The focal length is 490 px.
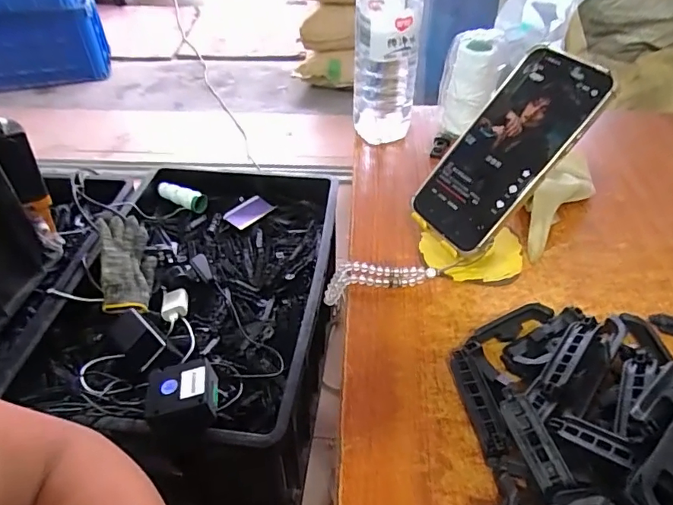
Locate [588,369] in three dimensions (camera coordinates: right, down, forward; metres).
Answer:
(0.168, 0.078, 0.325)

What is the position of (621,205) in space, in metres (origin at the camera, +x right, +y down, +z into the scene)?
(0.296, -0.048, 0.503)

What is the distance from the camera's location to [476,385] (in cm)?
33.0

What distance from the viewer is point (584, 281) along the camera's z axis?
42.3 cm

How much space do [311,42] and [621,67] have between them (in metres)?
1.309

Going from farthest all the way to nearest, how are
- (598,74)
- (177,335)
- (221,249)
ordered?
(221,249), (177,335), (598,74)

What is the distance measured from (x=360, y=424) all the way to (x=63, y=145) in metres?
1.716

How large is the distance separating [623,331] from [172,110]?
1.866 meters

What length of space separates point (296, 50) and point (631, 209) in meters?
2.088

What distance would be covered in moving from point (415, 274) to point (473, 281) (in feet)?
0.167

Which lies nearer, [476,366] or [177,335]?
[476,366]

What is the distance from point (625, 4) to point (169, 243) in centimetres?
92.0

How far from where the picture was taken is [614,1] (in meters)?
0.829

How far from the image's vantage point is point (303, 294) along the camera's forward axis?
0.847 metres

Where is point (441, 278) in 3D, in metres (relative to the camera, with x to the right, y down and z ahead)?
(0.091, 0.023, 0.421)

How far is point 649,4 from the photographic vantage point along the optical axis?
821 millimetres

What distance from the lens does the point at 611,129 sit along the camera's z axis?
2.003ft

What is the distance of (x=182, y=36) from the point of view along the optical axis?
250.9 cm

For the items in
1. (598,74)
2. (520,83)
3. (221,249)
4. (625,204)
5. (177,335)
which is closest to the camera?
(598,74)

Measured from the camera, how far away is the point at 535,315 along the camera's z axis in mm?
378

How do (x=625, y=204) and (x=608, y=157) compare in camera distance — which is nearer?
(x=625, y=204)

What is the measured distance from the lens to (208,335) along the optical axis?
0.795m

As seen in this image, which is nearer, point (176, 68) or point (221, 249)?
point (221, 249)
